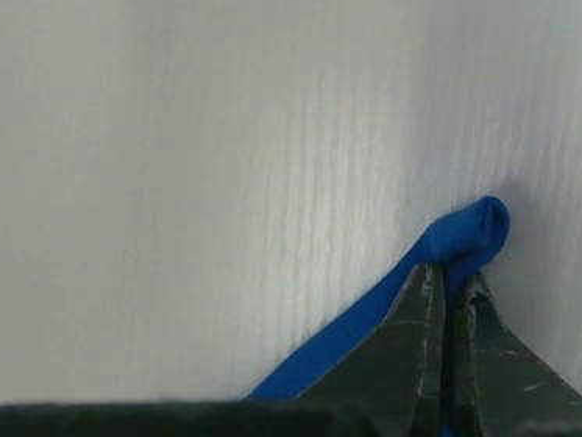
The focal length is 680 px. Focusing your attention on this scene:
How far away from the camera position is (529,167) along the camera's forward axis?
133 mm

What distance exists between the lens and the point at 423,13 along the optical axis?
13.5 cm

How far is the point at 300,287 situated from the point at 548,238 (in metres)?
0.061

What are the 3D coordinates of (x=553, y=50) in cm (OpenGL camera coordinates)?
(5.1, 3.3, -12.5)

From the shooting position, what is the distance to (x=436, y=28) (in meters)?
0.134

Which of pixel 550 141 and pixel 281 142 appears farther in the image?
pixel 281 142

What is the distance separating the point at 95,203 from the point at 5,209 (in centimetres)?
2.9

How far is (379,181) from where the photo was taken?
149mm

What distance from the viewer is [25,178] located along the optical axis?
0.193 meters

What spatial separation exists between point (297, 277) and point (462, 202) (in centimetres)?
4.5

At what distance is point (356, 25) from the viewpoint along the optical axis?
0.142 meters

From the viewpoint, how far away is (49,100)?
18.3 cm

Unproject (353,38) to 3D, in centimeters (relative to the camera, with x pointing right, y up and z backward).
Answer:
(1.3, 3.8, -14.3)

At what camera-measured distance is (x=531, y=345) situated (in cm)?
14.3

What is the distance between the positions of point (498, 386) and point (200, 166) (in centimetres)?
10.5

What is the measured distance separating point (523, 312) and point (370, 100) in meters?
0.057

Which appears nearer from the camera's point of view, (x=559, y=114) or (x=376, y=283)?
(x=559, y=114)

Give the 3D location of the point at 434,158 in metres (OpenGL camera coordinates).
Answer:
(0.031, 0.013, -0.141)

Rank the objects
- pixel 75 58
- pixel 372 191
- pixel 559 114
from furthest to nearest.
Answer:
1. pixel 75 58
2. pixel 372 191
3. pixel 559 114

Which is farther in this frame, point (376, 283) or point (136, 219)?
point (136, 219)

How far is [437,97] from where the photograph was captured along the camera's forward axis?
0.138 meters

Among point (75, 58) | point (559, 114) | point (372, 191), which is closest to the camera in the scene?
point (559, 114)

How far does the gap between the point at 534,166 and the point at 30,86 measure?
0.126 metres
